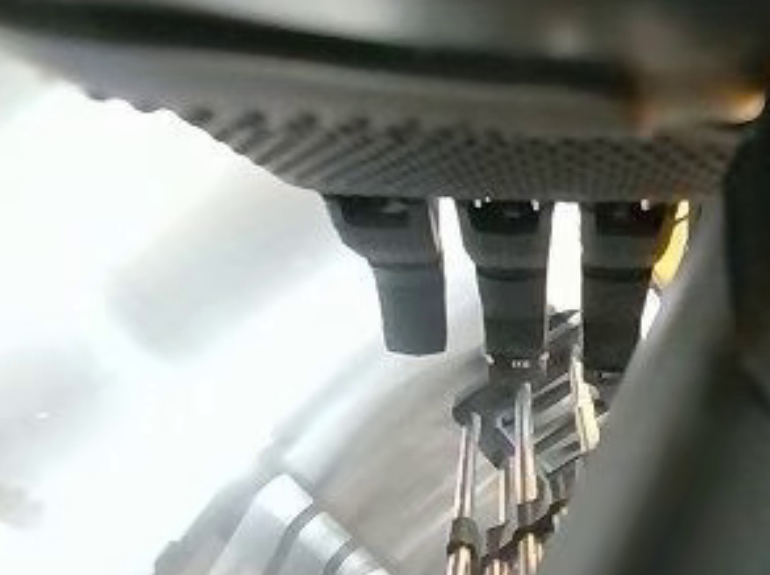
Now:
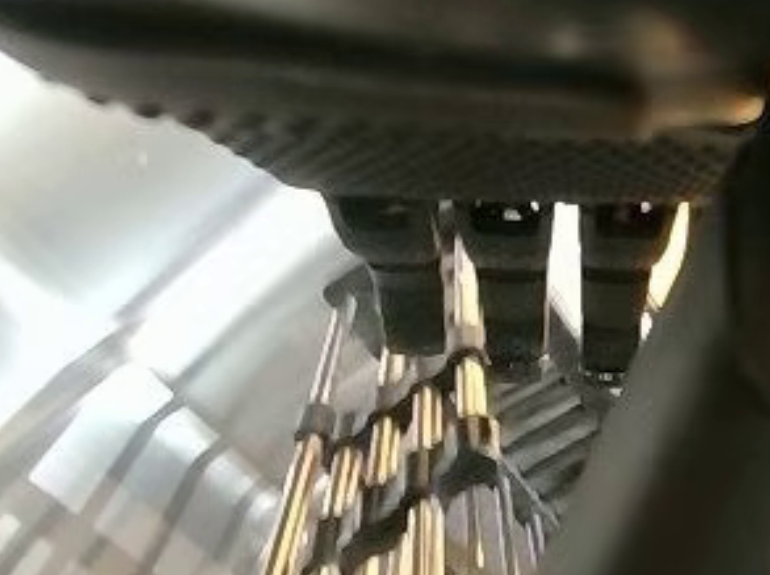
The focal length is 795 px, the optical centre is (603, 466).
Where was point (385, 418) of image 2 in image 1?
[528, 534]
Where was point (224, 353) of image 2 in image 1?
[362, 466]
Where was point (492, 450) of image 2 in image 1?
hidden
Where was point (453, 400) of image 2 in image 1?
hidden
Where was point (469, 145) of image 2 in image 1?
on the gripper
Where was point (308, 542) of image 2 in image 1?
out of view
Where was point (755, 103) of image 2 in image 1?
on the gripper
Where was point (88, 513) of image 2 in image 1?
out of view
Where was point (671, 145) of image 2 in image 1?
on the gripper
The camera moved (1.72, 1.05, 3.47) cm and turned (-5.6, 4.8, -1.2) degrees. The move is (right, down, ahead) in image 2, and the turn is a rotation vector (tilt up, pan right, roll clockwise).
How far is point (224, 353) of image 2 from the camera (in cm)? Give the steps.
Same point in image 1: (362, 466)
Lens distortion: small
Without the rotation = (362, 466) rotated by (5.6, -4.8, 1.2) degrees = (287, 381)
Shift in x = 287 − 224 = 63 px
Pixels from centre = 287 − 603 = -316 px
Depth = (focal length × move right − pixels from centre × move ahead) ÷ shift = (795 × 1.72 − (-316) × 3.47) ÷ 63 = (1367.4 − (-1096.52)) ÷ 63 = 2463.92 ÷ 63 = 39.1 cm
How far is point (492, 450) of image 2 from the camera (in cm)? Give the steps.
Same point in image 1: hidden, so can't triangulate
Depth by eye ≈ 19.6 cm
